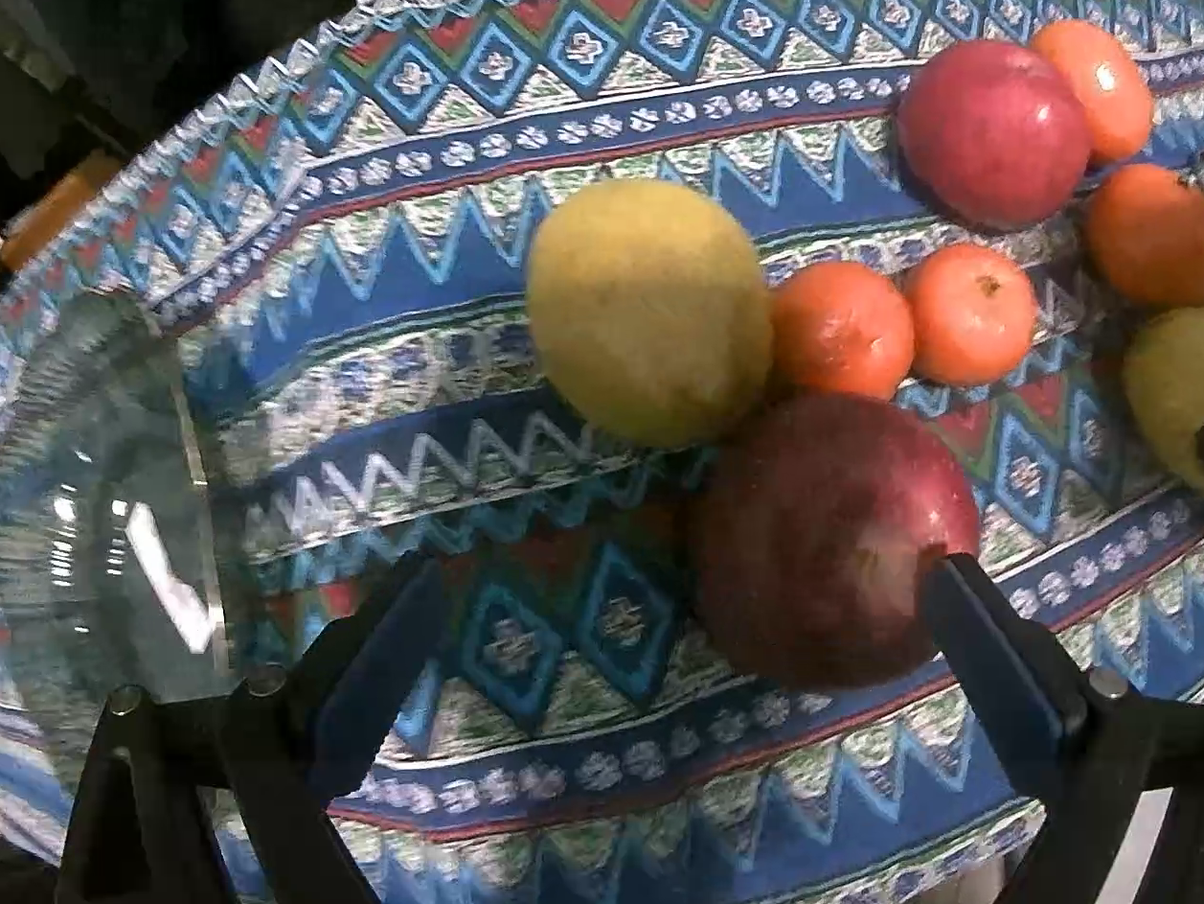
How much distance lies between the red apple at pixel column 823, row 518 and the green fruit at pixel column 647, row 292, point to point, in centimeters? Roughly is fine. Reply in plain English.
The 3D distance between the red apple at pixel column 823, row 518 and the green fruit at pixel column 647, row 292 comes to 6 cm.

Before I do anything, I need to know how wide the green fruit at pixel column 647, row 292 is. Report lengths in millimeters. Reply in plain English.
The real-world width of the green fruit at pixel column 647, row 292 is close to 58 mm.

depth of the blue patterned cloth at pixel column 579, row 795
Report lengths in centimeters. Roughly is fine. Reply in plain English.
In this image, the depth of the blue patterned cloth at pixel column 579, row 795 is roughly 14 cm.

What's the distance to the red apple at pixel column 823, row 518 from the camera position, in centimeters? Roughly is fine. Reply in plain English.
The estimated depth of the red apple at pixel column 823, row 518 from the camera is 11 cm.

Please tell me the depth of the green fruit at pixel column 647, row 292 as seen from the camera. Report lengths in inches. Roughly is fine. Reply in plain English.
The distance between the lens and the green fruit at pixel column 647, row 292 is 5 in.

